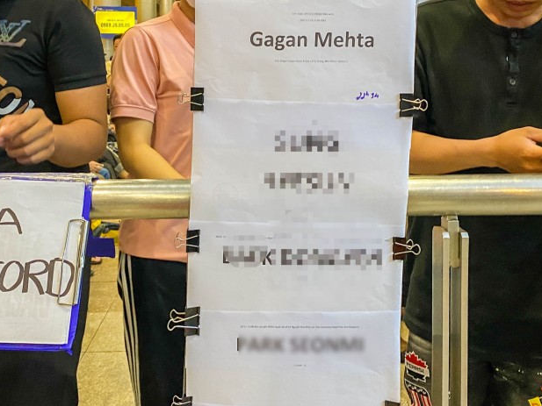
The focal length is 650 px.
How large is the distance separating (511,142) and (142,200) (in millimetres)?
581

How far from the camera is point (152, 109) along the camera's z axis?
1.46m

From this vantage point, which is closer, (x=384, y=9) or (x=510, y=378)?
(x=384, y=9)

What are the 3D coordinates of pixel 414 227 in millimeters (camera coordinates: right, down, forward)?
(302, 52, 1366)

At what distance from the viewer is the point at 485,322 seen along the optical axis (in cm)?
127

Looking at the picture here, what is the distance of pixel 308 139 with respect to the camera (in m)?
0.86

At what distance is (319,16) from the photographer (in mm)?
837

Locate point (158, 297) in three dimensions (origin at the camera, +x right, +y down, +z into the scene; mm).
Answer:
(-261, 220, 1491)

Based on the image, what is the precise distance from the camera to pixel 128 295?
154 centimetres

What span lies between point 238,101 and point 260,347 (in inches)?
13.2

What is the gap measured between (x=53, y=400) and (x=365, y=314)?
75 centimetres

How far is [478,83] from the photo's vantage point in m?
1.24

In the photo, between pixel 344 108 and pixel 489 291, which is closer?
pixel 344 108

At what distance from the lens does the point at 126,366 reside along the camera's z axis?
125 inches

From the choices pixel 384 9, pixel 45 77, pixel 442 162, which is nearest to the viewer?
pixel 384 9

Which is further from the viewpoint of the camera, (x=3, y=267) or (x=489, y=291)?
(x=489, y=291)

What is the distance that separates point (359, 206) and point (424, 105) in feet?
1.50

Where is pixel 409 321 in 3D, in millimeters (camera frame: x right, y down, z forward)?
(288, 246, 1334)

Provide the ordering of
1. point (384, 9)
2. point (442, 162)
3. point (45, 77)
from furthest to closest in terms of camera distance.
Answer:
point (45, 77) > point (442, 162) > point (384, 9)

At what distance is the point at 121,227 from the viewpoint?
1.51 meters

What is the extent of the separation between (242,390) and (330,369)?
0.13 metres

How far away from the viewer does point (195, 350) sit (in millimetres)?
885

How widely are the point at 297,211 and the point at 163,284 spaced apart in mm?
701
